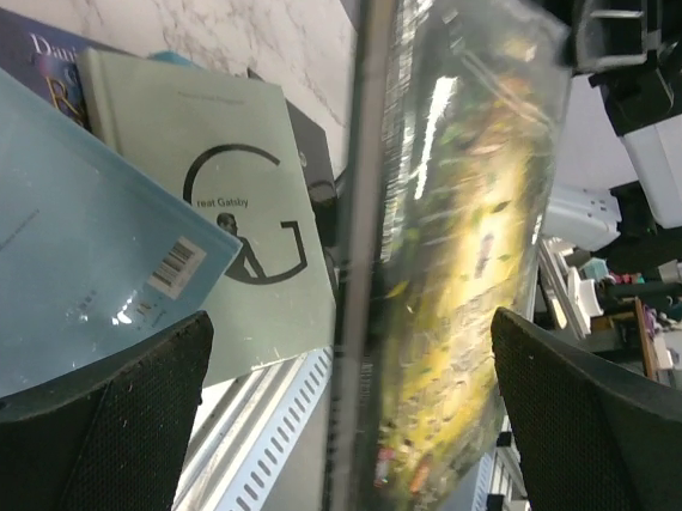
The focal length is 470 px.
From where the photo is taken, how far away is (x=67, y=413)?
0.07 meters

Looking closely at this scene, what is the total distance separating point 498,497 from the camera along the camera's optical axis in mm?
686

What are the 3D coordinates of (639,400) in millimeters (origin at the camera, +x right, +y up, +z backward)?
(48, -23, -73)

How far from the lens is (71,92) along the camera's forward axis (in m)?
0.28

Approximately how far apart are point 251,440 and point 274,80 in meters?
0.38

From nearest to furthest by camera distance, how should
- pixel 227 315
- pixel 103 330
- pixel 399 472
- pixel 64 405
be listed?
pixel 64 405 → pixel 399 472 → pixel 103 330 → pixel 227 315

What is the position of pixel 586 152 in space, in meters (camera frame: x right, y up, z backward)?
(0.389, 0.163, -0.727)

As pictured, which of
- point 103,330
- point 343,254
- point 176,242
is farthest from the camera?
point 176,242

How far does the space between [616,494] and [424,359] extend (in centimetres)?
8.5

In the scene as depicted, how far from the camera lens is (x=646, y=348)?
9.990 feet

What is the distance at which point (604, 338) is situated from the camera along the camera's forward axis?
13.677 ft

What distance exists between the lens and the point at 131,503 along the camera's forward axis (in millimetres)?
95

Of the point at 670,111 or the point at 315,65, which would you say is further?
the point at 315,65

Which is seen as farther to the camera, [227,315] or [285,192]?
[285,192]

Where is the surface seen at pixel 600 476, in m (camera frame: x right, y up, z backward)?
(0.044, -0.038, -0.079)

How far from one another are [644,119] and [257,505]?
0.43 m

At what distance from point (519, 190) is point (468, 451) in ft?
0.40

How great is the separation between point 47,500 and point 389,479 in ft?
0.38

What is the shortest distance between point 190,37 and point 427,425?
417 mm

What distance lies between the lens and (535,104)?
0.18 m

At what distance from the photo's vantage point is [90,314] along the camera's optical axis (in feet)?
0.79

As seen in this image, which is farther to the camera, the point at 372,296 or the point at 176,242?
the point at 176,242

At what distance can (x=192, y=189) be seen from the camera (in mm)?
308
